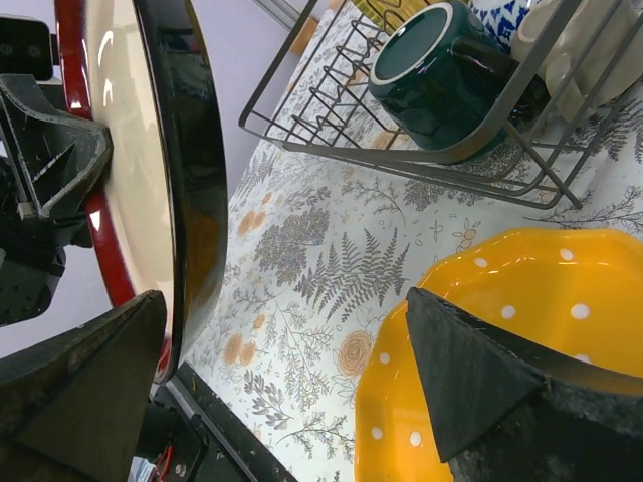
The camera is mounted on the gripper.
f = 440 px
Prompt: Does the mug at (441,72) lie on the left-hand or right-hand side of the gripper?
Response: right

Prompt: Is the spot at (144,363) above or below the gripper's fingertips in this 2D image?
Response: below

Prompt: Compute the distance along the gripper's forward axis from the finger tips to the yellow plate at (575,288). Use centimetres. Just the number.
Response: 4.0

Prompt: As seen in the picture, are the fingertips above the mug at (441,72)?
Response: no

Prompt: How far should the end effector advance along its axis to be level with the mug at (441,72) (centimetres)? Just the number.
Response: 18.3

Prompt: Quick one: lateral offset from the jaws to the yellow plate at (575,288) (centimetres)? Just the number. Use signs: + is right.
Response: +14.5

